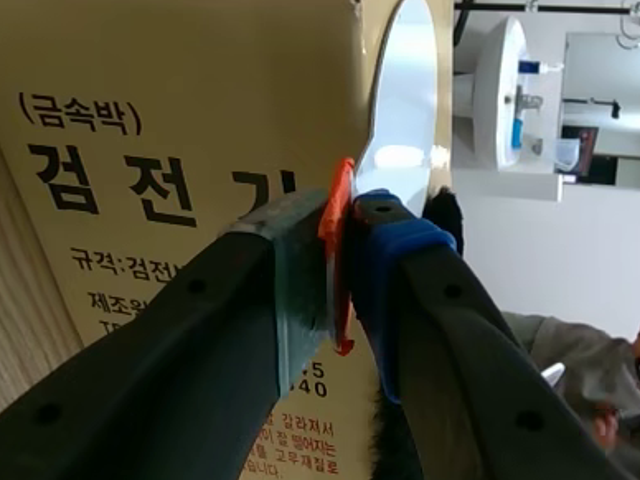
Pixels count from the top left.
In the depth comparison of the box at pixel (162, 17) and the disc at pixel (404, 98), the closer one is the box.
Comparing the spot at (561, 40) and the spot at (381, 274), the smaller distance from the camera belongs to the spot at (381, 274).
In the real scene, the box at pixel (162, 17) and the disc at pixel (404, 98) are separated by 58 millimetres, point to point.
